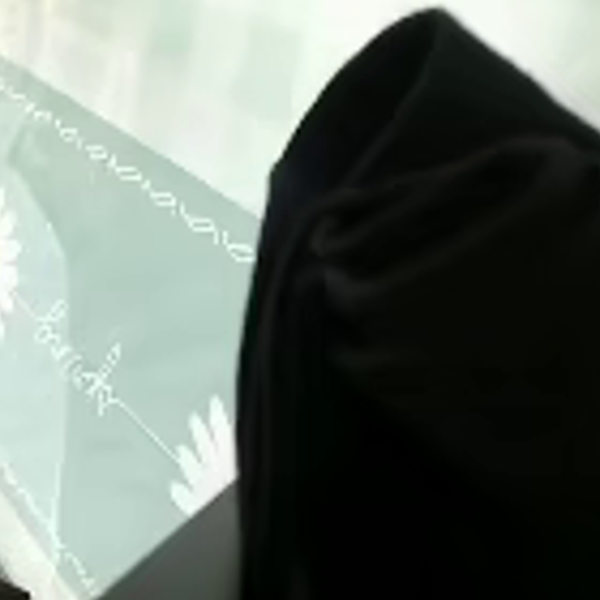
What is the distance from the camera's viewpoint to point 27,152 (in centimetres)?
62.7

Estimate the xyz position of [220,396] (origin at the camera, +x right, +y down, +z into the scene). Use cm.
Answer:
(-3.8, 4.6, 46.6)

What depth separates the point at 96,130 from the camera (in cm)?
55.7

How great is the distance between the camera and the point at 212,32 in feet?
1.527

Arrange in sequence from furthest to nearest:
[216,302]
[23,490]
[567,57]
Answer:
1. [23,490]
2. [216,302]
3. [567,57]

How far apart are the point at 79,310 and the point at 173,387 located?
0.362ft

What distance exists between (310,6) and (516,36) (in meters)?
0.110

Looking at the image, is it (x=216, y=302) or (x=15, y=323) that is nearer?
(x=216, y=302)

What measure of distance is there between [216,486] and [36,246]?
0.235m

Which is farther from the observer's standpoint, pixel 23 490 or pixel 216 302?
pixel 23 490

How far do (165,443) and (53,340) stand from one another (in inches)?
5.46

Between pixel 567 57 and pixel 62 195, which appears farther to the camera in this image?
pixel 62 195

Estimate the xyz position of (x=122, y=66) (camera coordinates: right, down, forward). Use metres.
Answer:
(-0.096, -0.127, 0.530)

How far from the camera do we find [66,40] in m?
0.580

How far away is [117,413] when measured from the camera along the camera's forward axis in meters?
0.548

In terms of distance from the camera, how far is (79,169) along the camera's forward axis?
0.575 meters

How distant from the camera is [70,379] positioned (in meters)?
0.591

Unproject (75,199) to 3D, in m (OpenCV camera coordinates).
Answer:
(-0.134, -0.060, 0.580)

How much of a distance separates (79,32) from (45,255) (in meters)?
0.140

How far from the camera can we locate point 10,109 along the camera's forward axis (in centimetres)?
64.5

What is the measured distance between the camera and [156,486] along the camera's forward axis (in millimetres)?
517

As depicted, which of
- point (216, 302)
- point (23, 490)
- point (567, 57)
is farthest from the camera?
point (23, 490)

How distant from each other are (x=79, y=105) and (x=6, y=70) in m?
0.110
